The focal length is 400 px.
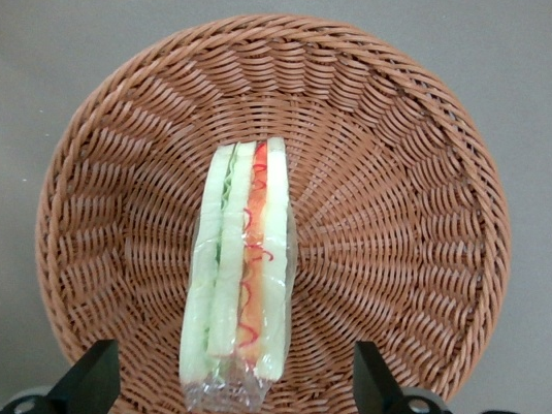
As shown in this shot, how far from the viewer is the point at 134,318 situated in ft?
0.967

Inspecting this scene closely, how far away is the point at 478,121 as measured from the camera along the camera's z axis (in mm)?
289

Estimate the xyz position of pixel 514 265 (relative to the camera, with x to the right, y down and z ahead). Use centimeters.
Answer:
(17.9, 4.4, 30.1)

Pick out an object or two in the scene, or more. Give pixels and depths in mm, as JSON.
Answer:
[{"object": "wrapped sandwich", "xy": [238, 286], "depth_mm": 193}, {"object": "wicker basket", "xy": [399, 184], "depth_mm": 280}]

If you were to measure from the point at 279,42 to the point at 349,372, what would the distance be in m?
0.233

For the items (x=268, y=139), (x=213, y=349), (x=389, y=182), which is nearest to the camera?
(x=213, y=349)

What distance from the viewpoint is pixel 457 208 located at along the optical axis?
0.254 m

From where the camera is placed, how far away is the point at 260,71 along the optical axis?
0.842ft

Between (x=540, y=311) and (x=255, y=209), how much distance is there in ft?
0.798

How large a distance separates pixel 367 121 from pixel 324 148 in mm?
34

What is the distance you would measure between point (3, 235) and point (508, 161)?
382 millimetres

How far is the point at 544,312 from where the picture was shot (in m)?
0.305

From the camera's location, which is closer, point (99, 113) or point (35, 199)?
point (99, 113)

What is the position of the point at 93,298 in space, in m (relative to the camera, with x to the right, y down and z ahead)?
(-0.126, 0.064, 0.272)

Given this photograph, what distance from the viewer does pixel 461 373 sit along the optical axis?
0.818 ft

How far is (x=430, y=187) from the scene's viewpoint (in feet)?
0.886

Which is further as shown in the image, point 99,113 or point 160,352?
point 160,352

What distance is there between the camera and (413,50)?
0.931ft
